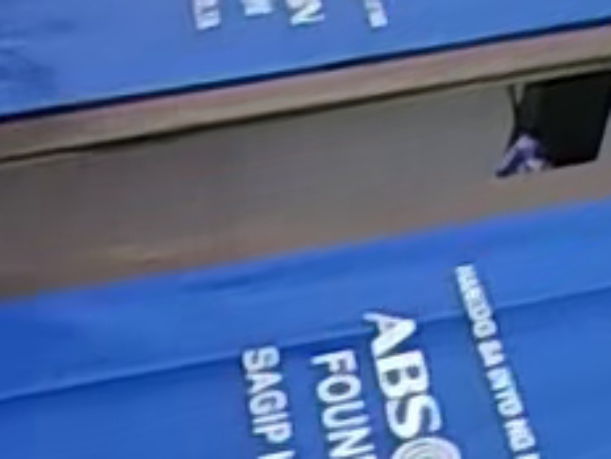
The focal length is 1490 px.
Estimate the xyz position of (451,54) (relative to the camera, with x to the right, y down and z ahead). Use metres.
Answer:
(0.094, -0.113, 0.957)

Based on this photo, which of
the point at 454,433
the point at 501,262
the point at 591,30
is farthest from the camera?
the point at 591,30

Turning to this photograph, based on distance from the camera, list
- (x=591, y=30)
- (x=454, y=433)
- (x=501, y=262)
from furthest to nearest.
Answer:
(x=591, y=30)
(x=501, y=262)
(x=454, y=433)

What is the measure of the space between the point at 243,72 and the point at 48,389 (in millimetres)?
297

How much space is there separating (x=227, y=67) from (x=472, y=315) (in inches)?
11.59

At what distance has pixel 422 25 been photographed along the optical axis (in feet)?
3.270

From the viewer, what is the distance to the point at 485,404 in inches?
27.83

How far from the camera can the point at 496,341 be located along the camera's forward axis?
737 mm

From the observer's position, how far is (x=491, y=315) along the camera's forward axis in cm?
74.6

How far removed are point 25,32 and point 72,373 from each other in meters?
0.343

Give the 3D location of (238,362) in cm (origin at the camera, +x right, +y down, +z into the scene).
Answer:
(-3.3, 6.6, 74.7)

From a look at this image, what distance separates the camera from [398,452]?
689 millimetres

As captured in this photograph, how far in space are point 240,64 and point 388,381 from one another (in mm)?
316

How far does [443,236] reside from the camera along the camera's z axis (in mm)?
794

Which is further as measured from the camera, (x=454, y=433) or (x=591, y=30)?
(x=591, y=30)

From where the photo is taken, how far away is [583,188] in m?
0.833

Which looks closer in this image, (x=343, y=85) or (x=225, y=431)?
(x=225, y=431)

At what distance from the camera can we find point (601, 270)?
0.765 m

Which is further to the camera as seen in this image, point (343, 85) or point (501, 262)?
point (343, 85)

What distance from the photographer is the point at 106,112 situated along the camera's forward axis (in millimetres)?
961

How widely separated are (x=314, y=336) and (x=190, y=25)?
386 millimetres

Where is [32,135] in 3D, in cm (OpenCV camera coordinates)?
(-17.0, -5.9, 94.3)

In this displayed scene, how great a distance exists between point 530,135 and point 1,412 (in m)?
0.801
